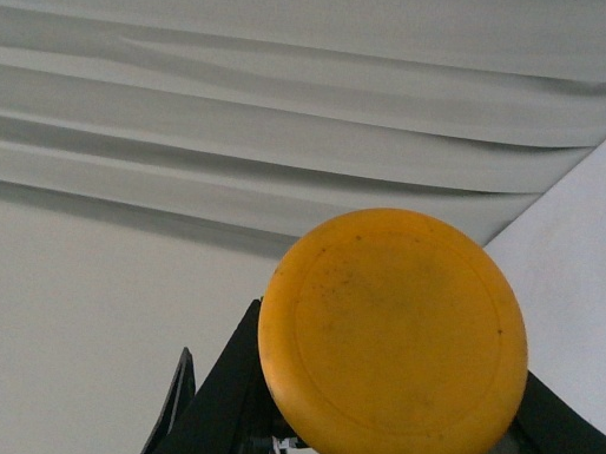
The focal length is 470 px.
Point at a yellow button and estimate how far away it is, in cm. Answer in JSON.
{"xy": [394, 341], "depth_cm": 6.5}
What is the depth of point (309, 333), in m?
0.07
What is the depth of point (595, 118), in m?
0.48
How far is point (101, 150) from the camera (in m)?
0.68
